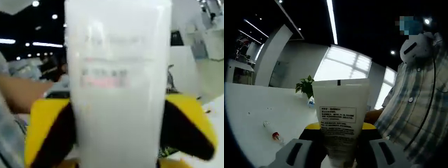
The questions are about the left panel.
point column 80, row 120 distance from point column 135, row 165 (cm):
4
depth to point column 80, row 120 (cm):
7
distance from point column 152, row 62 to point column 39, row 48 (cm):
508
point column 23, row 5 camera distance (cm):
249
